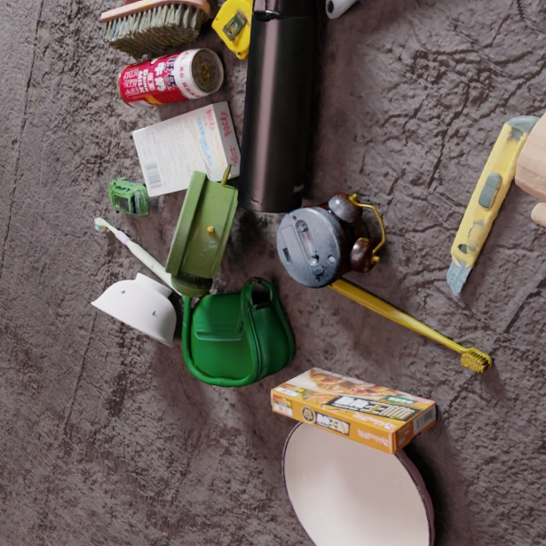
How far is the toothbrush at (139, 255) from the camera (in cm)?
107.7
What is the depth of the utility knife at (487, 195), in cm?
69.6
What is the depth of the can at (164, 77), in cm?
92.4
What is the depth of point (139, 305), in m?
1.014
